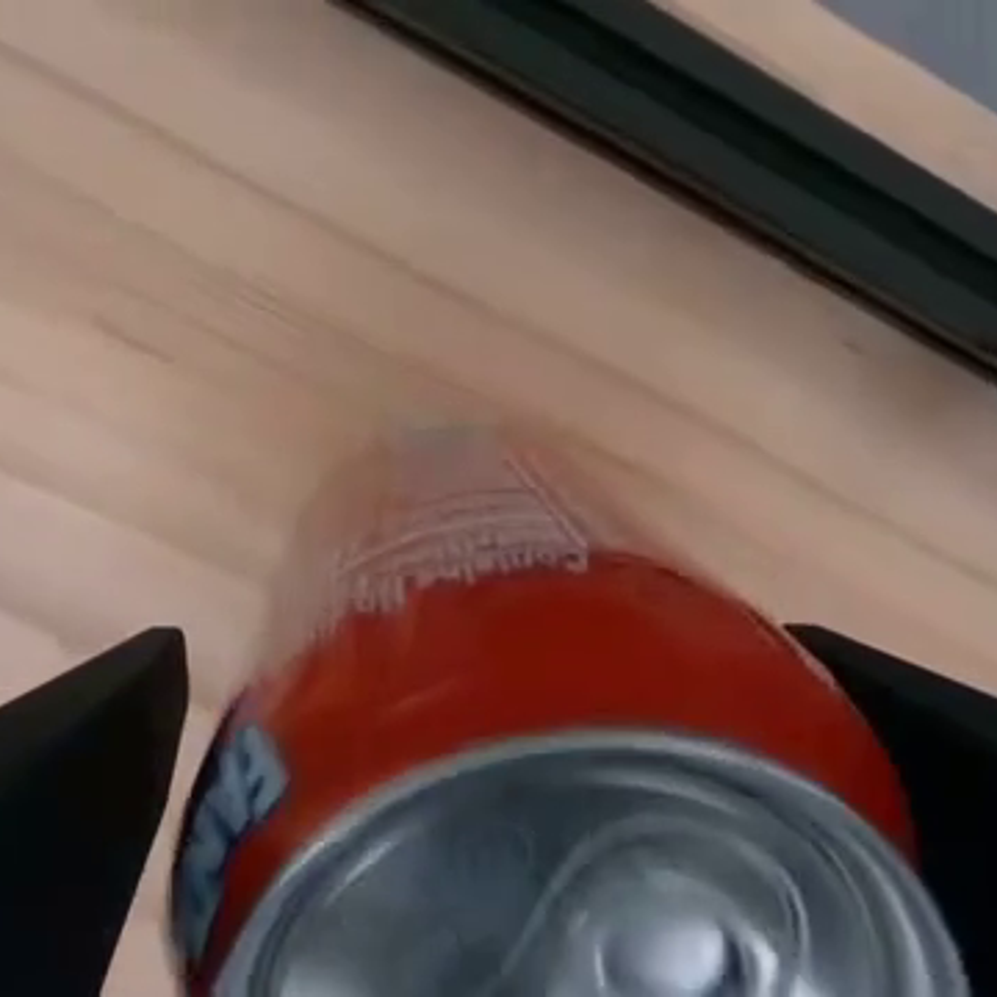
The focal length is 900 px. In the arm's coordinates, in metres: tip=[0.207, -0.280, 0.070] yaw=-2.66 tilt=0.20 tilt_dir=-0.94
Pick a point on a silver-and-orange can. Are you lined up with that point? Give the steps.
Silver-and-orange can: at (552, 793)
Spot straight below the gripper: (493, 655)
Error right in the picture ≈ 0.001 m
Error up in the picture ≈ 0.008 m (as if seen from straight overhead; perspective puts the point's pixel below the landing spot)
Picture right, in the arm's axes = (cos(yaw), sin(yaw)) = (cos(-2.66), sin(-2.66)) = (-0.886, -0.463)
Picture up, in the arm's axes = (-sin(yaw), cos(yaw)) = (0.463, -0.886)
Move = error right * picture right + error up * picture up = 0.001 * (-0.886, -0.463) + 0.008 * (0.463, -0.886) = (0.003, -0.008) m
New position = tip + move = (0.207, -0.280) + (0.003, -0.008) = (0.210, -0.288) m
Distance to move = sqrt(0.003^2 + (-0.008)^2) = 0.009 m
Lined up (within 0.02 m)? 0.009 < 0.02, so yes
